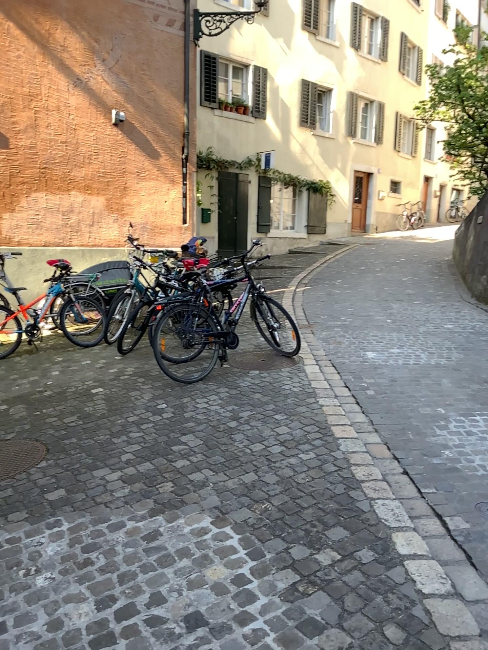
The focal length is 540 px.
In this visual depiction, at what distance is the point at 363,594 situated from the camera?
204 centimetres

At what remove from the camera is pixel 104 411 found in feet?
13.7

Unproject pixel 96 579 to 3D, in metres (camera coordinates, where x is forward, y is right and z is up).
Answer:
(2.23, -0.61, -1.05)

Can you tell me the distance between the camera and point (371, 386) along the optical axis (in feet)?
15.0

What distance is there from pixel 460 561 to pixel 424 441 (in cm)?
124

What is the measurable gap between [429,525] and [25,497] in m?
2.09

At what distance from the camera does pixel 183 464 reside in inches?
126

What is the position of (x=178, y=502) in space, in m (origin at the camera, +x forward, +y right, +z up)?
(2.78, -0.34, -0.92)

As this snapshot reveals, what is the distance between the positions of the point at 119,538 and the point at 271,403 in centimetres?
187

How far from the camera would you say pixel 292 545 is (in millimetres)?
2363

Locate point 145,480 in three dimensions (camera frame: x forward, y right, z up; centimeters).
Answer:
(304, -56, -88)

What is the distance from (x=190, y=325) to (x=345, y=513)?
8.55ft

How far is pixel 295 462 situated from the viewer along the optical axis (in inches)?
124

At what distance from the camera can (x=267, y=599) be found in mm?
2053

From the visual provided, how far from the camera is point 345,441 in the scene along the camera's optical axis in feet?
11.3

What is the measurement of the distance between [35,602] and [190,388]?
8.37 feet

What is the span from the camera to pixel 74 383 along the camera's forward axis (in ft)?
16.0

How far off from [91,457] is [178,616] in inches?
62.6
